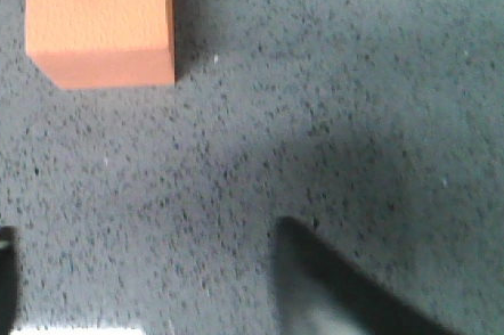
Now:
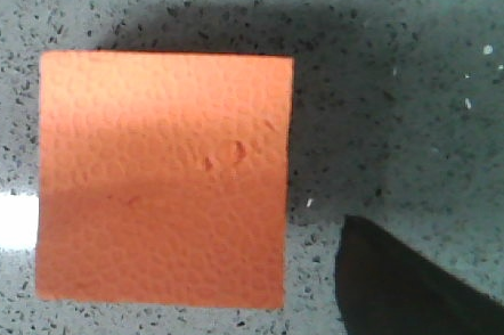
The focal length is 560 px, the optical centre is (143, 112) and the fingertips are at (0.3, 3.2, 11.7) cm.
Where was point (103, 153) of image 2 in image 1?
out of view
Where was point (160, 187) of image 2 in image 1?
out of view
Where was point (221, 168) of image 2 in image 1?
out of view
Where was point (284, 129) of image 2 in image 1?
out of view
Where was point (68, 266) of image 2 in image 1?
[44, 31]
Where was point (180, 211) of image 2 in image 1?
out of view
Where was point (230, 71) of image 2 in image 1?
out of view
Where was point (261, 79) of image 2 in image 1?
out of view
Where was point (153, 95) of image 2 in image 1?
out of view
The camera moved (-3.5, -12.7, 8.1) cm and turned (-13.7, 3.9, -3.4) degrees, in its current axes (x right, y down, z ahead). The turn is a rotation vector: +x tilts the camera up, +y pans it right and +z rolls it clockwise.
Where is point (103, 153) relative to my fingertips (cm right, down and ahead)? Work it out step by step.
Same point in image 1: out of view, so can't triangulate
Estimated depth ≈ 13.3 cm
Right of the camera = (x - centre x) * depth / focal length = (103 - 143) * 13.3 / 560 = -0.9 cm
Down from the camera = (y - centre y) * depth / focal length = (153 - 112) * 13.3 / 560 = 1.0 cm
From the fingertips = (right, down, depth) - fingertips = (-0.9, 1.0, 13.3) - (0.3, 3.2, 11.7) = (-1.2, -2.2, 1.6) cm
Would closing now pinch that exact spot? no
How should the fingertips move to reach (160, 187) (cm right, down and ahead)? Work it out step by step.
Same point in image 1: out of view, so can't triangulate
Estimated depth ≈ 13.3 cm
Right of the camera = (x - centre x) * depth / focal length = (160 - 143) * 13.3 / 560 = 0.4 cm
Down from the camera = (y - centre y) * depth / focal length = (187 - 112) * 13.3 / 560 = 1.8 cm
From the fingertips = (right, down, depth) - fingertips = (0.4, 1.8, 13.3) - (0.3, 3.2, 11.7) = (0.1, -1.4, 1.6) cm
Would closing now pinch that exact spot? no
